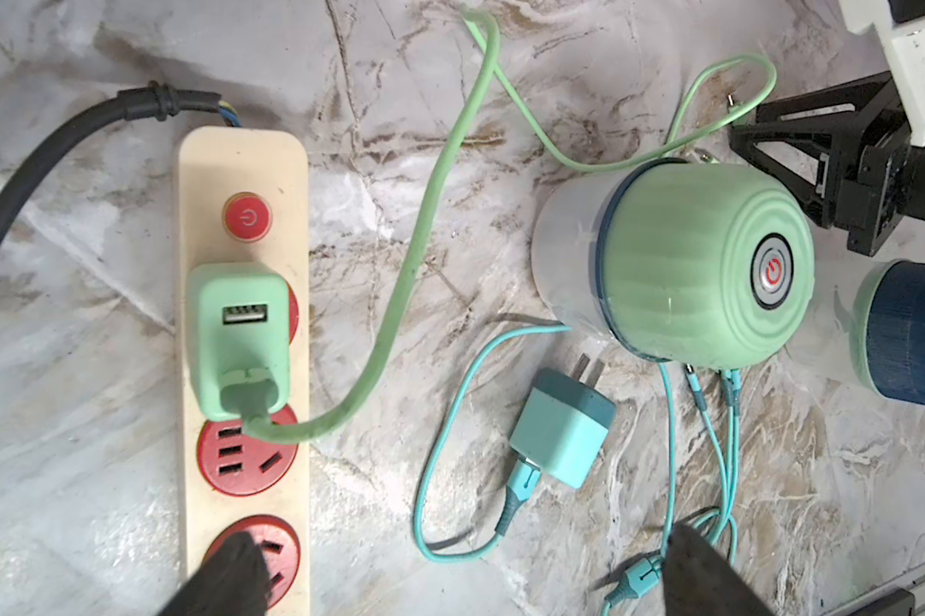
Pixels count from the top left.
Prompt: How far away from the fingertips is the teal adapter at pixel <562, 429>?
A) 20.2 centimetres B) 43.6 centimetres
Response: A)

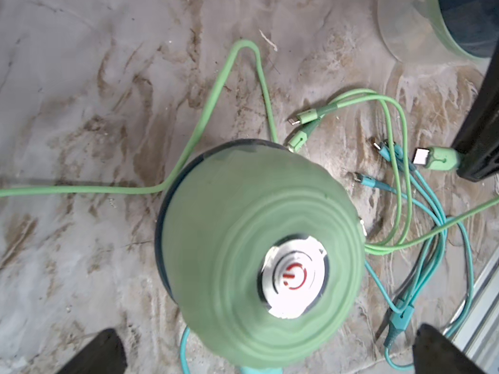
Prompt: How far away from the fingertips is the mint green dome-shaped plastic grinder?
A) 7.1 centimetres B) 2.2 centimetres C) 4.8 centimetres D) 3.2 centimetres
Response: D)

